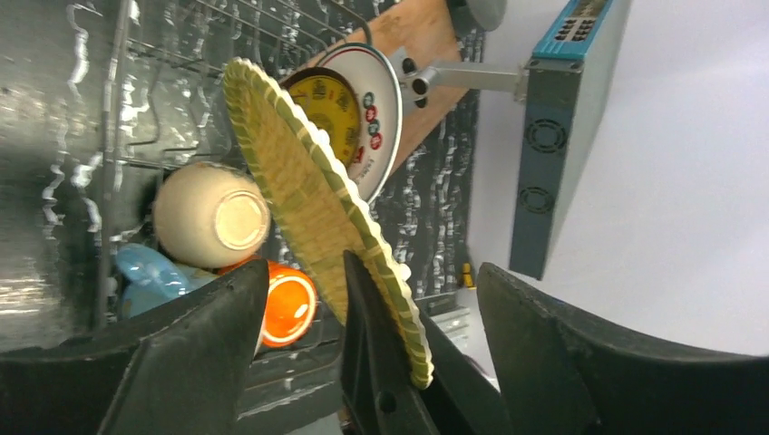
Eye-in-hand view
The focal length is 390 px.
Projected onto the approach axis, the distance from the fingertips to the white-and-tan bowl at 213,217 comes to 15.3 cm.
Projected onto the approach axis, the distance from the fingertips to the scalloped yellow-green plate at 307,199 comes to 6.2 cm.
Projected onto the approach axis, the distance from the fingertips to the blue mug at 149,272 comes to 8.0 cm.
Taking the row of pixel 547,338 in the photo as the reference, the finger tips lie above it.
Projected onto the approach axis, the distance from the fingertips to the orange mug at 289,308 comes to 11.1 cm.
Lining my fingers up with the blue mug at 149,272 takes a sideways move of 17.4 cm to the left.
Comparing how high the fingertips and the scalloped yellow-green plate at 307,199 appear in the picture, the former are lower.
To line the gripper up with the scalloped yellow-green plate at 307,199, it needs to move 3.5 cm to the left.
